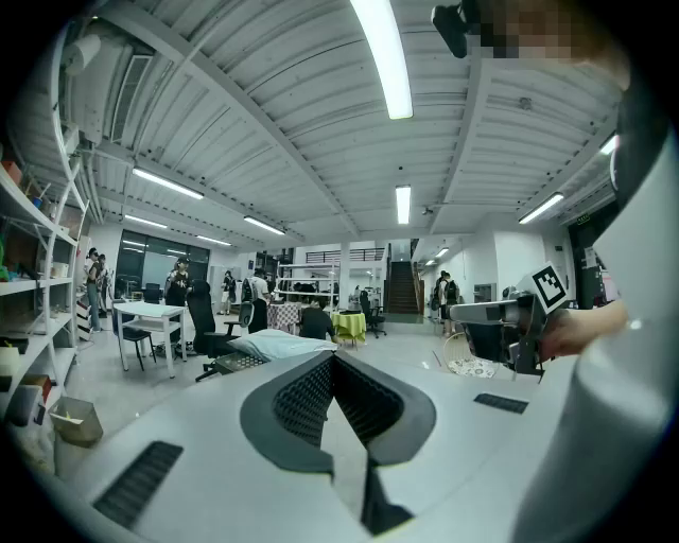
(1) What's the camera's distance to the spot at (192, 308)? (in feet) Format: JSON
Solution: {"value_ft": 4.4}
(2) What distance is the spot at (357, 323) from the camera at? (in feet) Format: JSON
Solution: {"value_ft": 8.7}
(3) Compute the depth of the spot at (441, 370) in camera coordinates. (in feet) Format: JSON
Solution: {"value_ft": 6.1}
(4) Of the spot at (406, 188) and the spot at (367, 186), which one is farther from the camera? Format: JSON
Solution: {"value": "spot at (367, 186)"}
